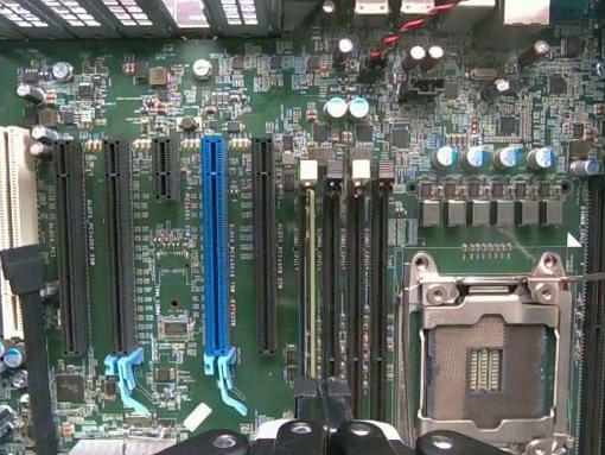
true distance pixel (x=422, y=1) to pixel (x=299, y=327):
5.5 in.
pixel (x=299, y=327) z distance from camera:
8.0 in.
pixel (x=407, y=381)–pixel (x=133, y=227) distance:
5.3 in.
